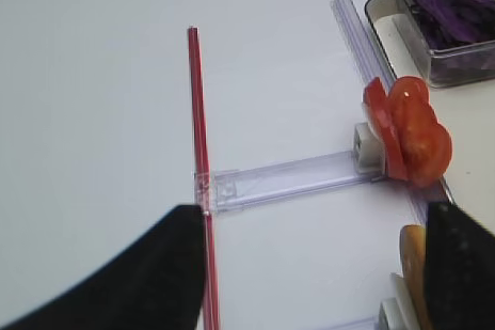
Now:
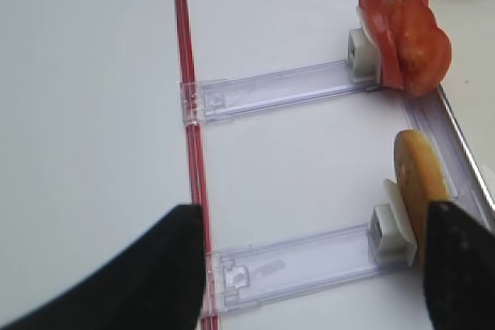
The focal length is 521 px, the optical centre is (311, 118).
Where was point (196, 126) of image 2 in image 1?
[208, 216]
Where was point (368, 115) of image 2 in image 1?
[374, 206]
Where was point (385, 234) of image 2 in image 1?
[393, 329]
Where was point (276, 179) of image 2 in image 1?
[285, 270]
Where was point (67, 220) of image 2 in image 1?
hidden
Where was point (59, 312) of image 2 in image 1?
on the gripper
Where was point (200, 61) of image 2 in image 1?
[213, 152]
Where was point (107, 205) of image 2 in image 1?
hidden
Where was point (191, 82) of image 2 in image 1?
[204, 173]
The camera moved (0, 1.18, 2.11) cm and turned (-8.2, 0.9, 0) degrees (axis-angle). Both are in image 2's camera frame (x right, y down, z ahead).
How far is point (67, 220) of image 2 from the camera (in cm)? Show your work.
Same point in image 1: hidden, so can't triangulate
Depth by eye ≈ 35.8 cm
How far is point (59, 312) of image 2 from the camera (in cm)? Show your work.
Same point in image 1: it moves with the camera, so can't triangulate
Depth by eye ≈ 7.4 cm
